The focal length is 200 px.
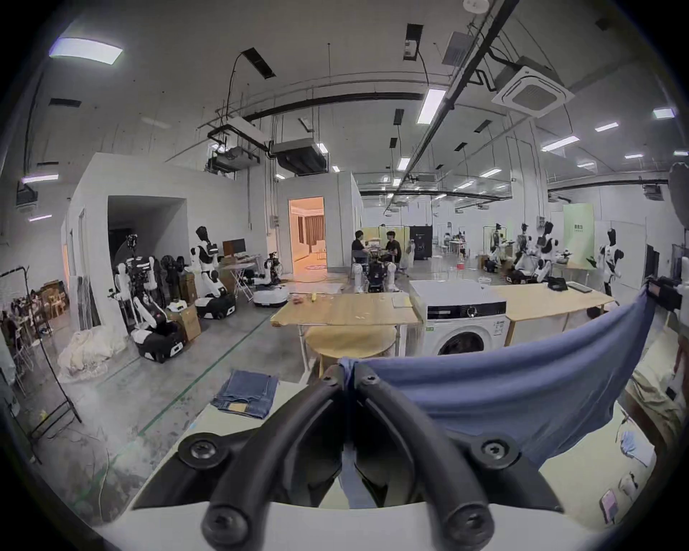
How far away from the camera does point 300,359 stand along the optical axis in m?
2.044

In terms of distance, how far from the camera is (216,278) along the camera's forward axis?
3078 millimetres

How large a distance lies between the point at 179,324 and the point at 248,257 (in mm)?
3210

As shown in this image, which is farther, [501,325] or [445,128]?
[445,128]

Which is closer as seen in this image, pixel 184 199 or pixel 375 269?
pixel 375 269

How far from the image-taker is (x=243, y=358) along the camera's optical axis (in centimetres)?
200.2

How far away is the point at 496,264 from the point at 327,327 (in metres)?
5.756

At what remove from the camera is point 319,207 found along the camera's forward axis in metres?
6.511

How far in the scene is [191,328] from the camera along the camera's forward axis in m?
2.249

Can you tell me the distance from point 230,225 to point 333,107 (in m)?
4.594

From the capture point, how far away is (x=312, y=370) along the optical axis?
1779 millimetres

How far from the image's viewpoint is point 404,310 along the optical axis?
4.435 ft

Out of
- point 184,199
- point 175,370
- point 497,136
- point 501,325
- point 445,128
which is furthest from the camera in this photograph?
point 445,128

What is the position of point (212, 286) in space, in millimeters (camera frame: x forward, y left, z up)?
(2981, 2228, -178)

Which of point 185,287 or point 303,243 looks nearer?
point 185,287

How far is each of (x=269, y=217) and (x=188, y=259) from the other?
268.2 centimetres

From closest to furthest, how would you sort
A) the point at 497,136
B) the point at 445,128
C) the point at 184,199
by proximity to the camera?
1. the point at 184,199
2. the point at 497,136
3. the point at 445,128

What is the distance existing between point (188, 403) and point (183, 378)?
0.401m

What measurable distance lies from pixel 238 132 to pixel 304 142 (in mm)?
1587

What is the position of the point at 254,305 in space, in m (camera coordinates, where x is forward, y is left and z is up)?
(3.685, 1.733, -0.565)

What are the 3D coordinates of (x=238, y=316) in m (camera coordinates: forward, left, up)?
(3.133, 1.796, -0.691)

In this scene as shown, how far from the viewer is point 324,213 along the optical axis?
5945 mm

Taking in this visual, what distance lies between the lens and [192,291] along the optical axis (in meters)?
3.711
